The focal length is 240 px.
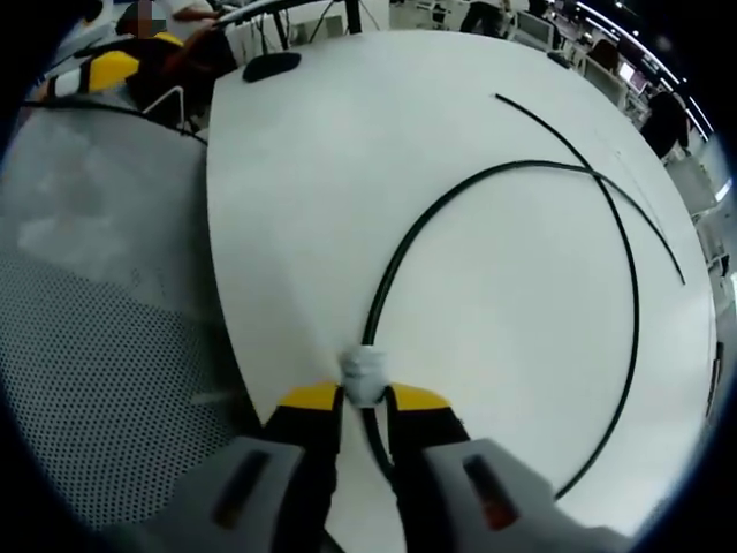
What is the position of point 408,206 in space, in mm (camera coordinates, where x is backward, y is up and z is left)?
(-156, 48, -27)

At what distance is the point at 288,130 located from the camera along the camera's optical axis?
0.629 feet

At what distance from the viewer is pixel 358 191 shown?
6.36 inches

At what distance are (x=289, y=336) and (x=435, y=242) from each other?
0.104m

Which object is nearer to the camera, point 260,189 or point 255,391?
point 255,391

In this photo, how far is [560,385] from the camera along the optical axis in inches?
4.37

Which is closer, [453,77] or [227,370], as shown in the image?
[227,370]

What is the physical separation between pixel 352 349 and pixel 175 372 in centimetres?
11.9

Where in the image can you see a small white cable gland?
(365, 375)

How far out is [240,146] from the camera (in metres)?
0.191

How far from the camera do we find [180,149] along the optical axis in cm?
17.8

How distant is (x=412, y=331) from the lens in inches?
5.10

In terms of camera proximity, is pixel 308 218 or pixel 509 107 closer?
pixel 308 218

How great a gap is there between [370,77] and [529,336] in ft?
1.045

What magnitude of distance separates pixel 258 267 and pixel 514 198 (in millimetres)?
193

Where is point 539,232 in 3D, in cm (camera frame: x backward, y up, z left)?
(-14.7, 3.5, -12.9)

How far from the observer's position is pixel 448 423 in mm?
68

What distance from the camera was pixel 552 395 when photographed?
0.110 m
